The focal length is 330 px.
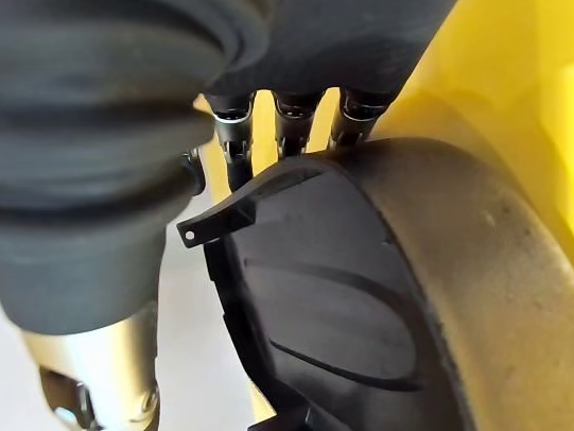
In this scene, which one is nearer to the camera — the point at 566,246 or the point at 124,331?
the point at 124,331

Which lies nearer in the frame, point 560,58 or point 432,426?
point 560,58

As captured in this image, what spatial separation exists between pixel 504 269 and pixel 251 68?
0.264 feet

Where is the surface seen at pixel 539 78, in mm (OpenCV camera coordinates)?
(74, -40, 106)

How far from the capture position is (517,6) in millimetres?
107

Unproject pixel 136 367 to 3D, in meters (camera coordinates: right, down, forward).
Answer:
(-0.034, 0.034, 0.071)

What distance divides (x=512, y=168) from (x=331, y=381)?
17.0 cm

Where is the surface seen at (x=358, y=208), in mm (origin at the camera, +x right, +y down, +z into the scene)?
(32, -3, 152)

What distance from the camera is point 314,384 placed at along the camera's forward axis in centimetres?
24.0

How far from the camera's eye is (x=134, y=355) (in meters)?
0.069

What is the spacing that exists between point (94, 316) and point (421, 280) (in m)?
0.069

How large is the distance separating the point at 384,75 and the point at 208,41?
0.057 m

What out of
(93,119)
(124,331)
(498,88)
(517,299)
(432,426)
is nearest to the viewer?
(93,119)

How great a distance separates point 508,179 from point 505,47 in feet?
0.135

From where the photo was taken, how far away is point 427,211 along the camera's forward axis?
0.298ft

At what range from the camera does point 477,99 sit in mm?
123

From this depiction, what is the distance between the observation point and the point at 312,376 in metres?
0.238

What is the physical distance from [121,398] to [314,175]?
10.2 centimetres

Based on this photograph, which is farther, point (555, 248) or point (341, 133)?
point (341, 133)

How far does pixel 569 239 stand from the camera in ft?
0.349

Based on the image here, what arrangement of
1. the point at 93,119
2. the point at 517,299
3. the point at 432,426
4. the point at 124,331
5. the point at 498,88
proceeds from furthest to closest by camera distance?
1. the point at 432,426
2. the point at 498,88
3. the point at 517,299
4. the point at 124,331
5. the point at 93,119

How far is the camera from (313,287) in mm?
198

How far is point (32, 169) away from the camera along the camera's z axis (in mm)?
42
